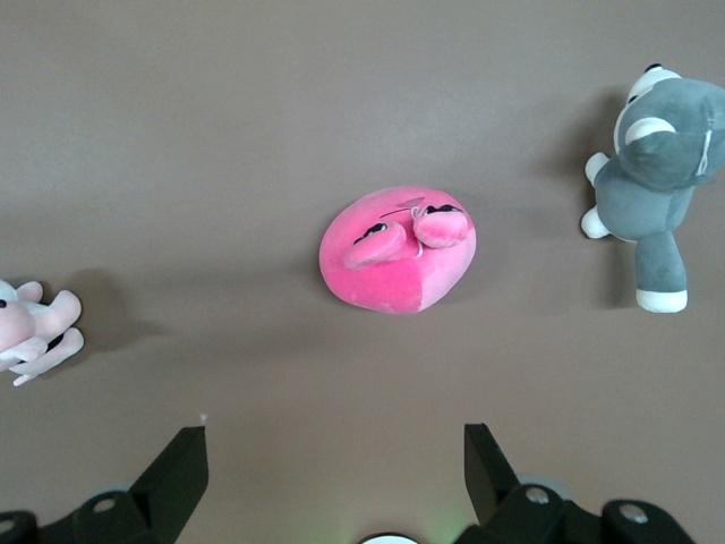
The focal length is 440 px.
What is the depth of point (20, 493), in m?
0.679
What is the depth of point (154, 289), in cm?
61.7
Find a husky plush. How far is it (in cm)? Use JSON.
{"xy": [658, 181], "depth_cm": 47.0}
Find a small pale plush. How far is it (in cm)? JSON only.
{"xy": [35, 329], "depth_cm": 53.2}
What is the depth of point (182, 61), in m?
0.560
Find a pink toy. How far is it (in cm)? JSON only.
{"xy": [400, 248], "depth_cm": 44.1}
